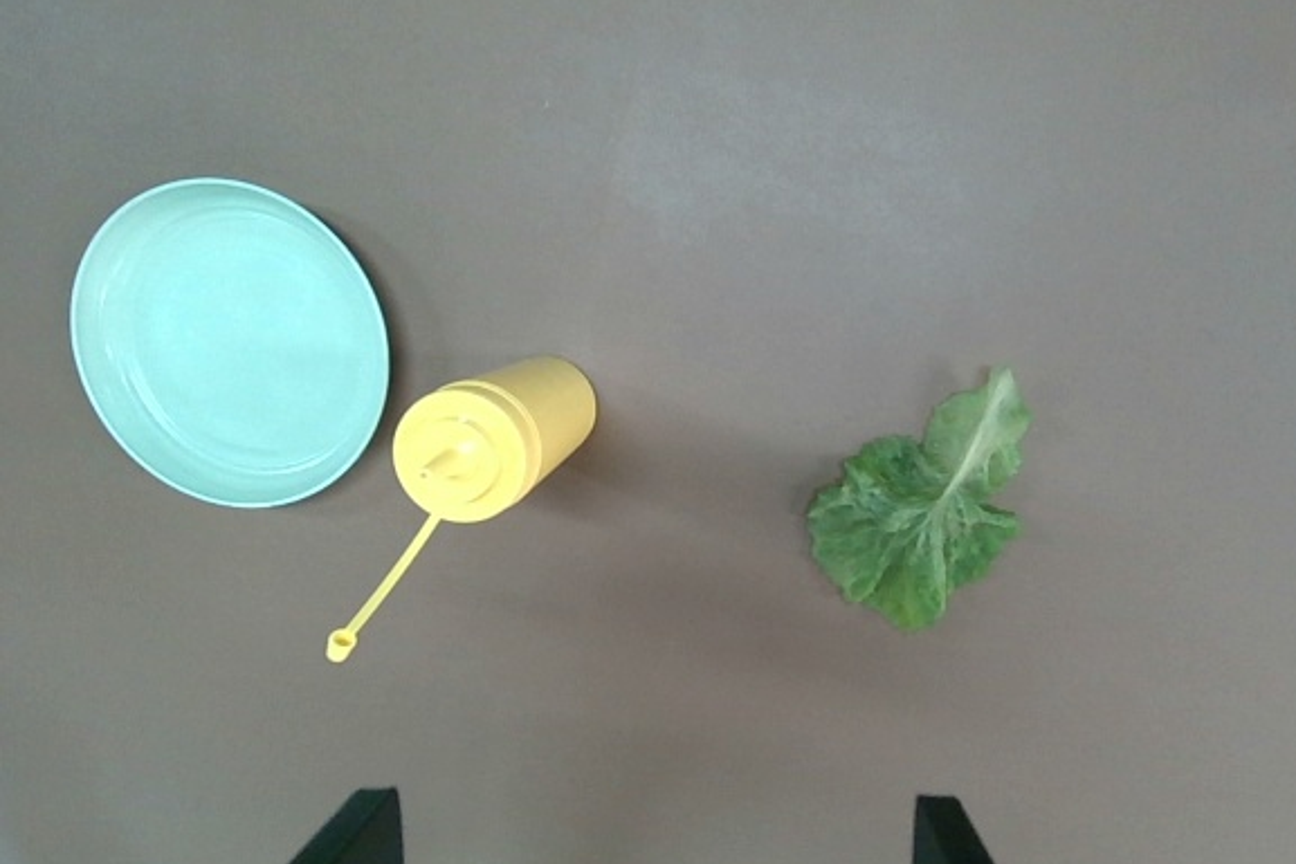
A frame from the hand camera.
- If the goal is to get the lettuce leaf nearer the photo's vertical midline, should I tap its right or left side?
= right
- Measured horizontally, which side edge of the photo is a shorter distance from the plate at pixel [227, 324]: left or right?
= left
